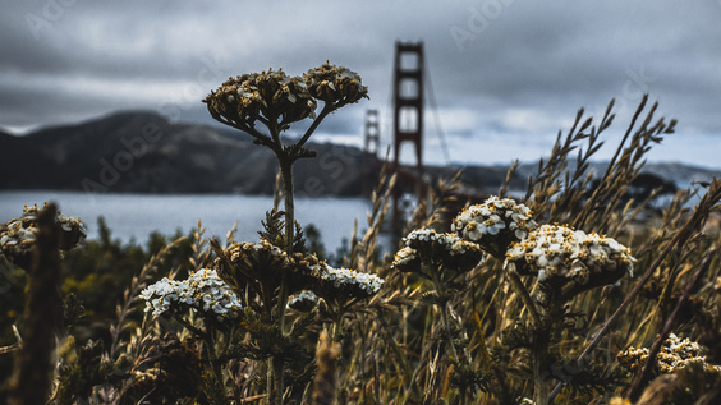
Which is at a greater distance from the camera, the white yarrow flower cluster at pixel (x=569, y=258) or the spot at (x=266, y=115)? That would be the spot at (x=266, y=115).
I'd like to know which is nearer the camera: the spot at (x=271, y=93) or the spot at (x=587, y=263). Closer: the spot at (x=587, y=263)
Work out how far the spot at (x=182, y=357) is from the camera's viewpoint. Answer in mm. The depth is 430 mm.
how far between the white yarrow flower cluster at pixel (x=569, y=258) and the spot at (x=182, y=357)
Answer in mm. Around 248 mm.
